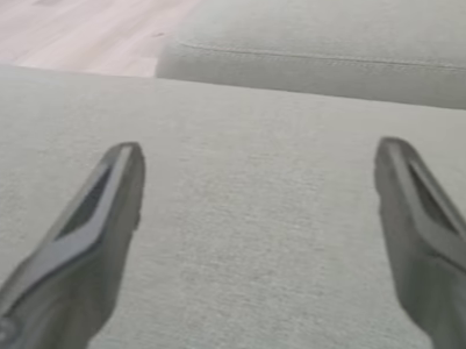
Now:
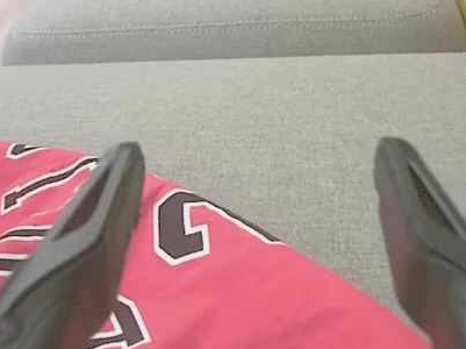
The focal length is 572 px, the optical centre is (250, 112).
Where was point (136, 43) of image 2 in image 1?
[294, 70]
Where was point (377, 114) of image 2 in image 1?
out of view
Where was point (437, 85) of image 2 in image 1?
out of view
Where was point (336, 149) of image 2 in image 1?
out of view
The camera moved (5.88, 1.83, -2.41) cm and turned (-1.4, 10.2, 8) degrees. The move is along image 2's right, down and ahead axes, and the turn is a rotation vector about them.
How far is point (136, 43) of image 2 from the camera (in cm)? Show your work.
Same point in image 1: (294, 70)
Lens distortion: small
With the camera's turn undone = (294, 70) rotated by (1.4, -10.2, -8) degrees = (185, 57)
Disparity in x = 185 − 136 = 49 px
Pixels from centre = 185 − 250 = -65 px
Depth = (focal length × move right − pixels from centre × move ahead) / disparity = (572 × 5.88 − (-65) × (-2.41)) / 49 = (3363.36 − 156.65) / 49 = 3206.71 / 49 = 65.4 cm
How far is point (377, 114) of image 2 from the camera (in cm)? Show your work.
Same point in image 1: out of view, so can't triangulate
Depth by eye ≈ 36.7 cm
